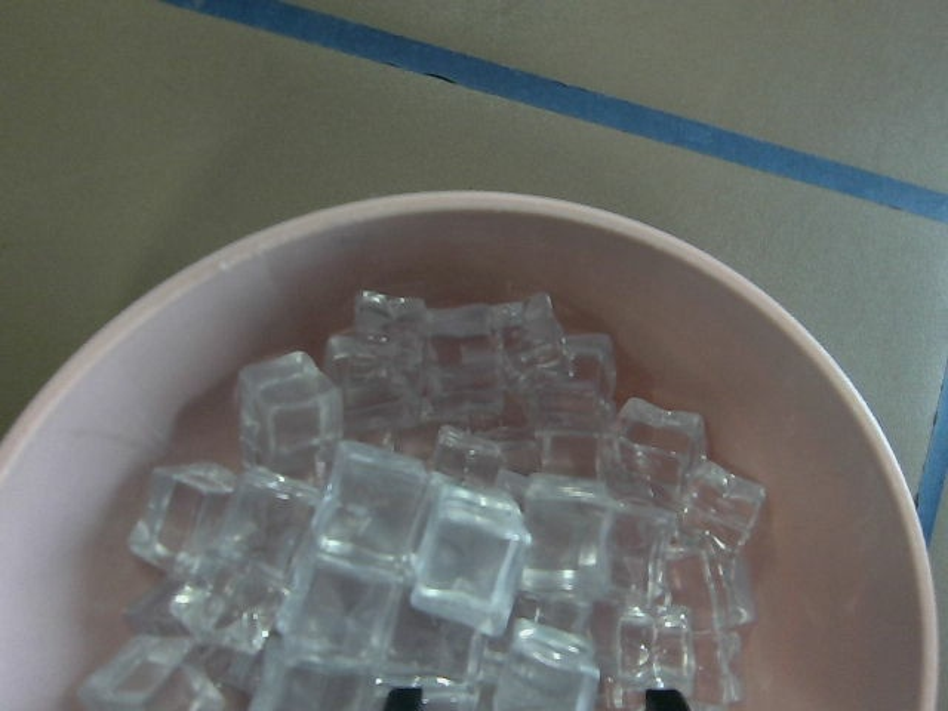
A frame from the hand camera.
> If the pink bowl at pixel [840, 640] were pushed a little toward the right edge of the frame, would it get farther from the centre?
A: yes
B: no
A
> If you cut the picture in two and binned the half without the part of the pink bowl at pixel [840, 640], which half, right or left, did you bin?
A: left
B: right
A
